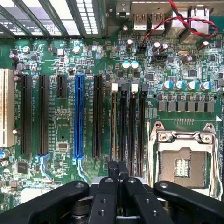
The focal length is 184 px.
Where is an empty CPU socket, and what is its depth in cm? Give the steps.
Pixel: (183, 161)
Opposite edges: (157, 153), (211, 156)
Span in pixels = √((211 - 157)² + (156 - 153)²) = 54 px
Actual span ≈ 6.0 cm
Distance from the camera = focal length · actual span / span in pixels = 184 · 6.0 / 54 = 20.4 cm
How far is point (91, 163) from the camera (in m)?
0.209
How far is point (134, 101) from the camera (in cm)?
20.0
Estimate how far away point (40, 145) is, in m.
0.203
